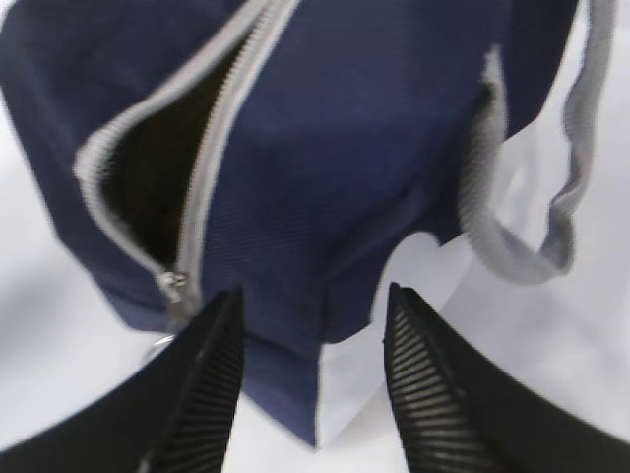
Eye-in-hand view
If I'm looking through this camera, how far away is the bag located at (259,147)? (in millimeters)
121 mm.

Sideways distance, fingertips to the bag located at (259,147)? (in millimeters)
Roughly 13 mm left for the bag located at (259,147).

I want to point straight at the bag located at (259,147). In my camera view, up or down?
Move the hand up.

